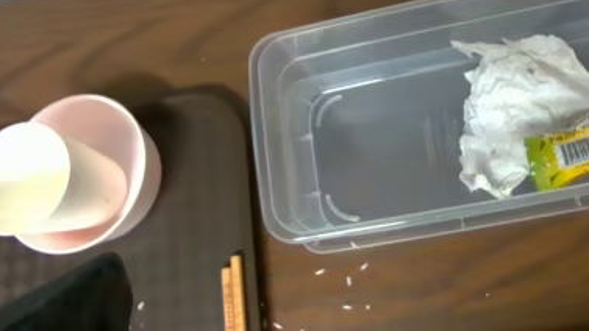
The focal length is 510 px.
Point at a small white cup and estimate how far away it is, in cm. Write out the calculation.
Pixel: (46, 185)
Edges: (40, 124), (48, 231)
Span in the image = √((48 - 40)² + (231 - 124)²) = 107 px
Physical span ≈ 7.3 cm
Depth = focal length × physical span / span in the image = 510 × 7.3 / 107 = 34.8 cm
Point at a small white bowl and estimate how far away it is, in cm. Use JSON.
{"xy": [89, 119], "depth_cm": 40.0}
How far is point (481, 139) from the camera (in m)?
0.372
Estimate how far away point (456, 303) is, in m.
0.358
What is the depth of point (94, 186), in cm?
35.6
